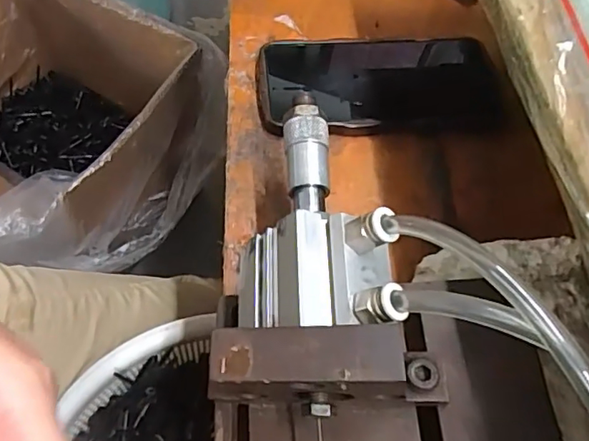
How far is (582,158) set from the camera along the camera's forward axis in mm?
205

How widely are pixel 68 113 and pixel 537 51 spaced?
979mm

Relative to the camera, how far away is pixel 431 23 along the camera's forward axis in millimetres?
419

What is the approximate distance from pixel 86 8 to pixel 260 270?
0.70m

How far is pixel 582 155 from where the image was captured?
0.672ft

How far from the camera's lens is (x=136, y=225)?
2.646 feet

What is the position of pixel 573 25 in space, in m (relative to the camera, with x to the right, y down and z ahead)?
(0.111, -0.080, 0.224)

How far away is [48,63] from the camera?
101.7cm

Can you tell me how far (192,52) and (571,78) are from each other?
0.60 meters

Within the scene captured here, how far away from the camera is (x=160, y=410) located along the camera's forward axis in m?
0.46

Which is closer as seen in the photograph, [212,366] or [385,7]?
[212,366]

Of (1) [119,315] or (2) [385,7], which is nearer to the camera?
(2) [385,7]

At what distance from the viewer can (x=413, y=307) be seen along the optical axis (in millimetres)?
208

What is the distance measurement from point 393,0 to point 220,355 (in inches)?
13.45

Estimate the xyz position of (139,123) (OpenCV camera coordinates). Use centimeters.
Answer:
(-20.3, -12.7, 65.3)

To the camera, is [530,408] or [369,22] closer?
[530,408]

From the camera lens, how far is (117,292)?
50.6 centimetres

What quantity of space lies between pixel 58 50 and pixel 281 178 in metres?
0.83

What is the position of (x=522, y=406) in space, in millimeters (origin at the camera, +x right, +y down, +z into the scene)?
(95, 78, 252)

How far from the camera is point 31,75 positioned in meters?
1.03

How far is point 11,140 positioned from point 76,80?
0.601ft

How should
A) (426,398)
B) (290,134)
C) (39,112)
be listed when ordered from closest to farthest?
(426,398) < (290,134) < (39,112)

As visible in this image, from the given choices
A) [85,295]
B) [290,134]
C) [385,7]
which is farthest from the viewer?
[85,295]
